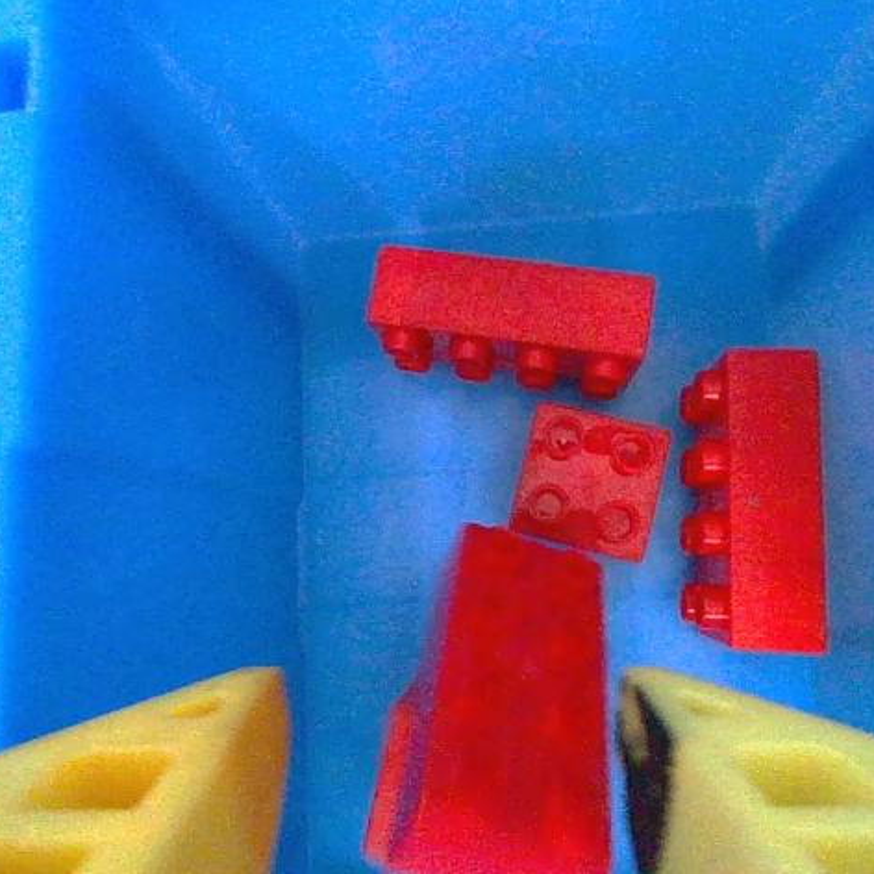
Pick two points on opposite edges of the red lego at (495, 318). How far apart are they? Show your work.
Real size: about 6.2 cm
Opposite edges: (371, 301), (646, 340)
Size in pixels = sqrt((646 - 371)^2 + (340 - 301)^2) = 278 px
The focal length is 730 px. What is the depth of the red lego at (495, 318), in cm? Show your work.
Depth = focal length * real size / size in pixels = 730 * 6.2 / 278 = 16.3 cm
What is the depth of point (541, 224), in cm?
19.5
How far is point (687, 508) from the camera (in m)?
0.182
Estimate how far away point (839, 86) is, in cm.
13.9
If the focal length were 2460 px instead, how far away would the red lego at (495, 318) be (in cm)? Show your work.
Depth = focal length * real size / size in pixels = 2460 * 6.2 / 278 = 54.9 cm
